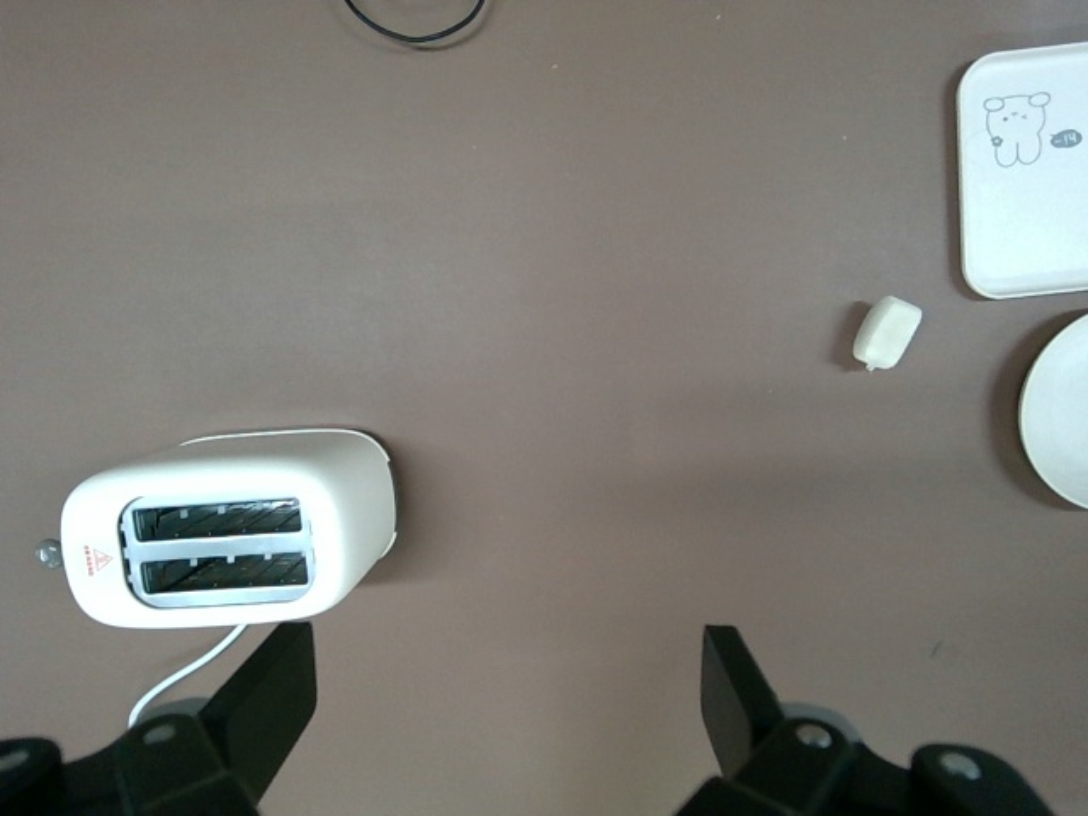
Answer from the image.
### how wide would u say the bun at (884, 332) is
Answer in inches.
1.7

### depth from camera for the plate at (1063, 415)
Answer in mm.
630

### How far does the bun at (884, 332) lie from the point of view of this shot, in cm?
59.1

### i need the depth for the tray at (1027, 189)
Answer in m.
0.612

